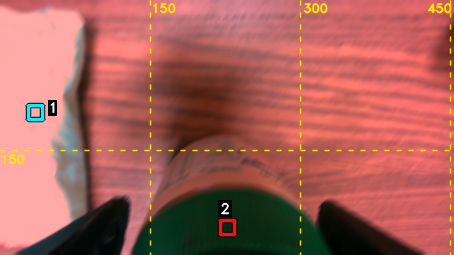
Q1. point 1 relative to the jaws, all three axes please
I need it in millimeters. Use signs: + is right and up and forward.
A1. [-80, 36, 17]

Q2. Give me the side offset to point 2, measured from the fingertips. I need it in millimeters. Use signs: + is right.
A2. 1

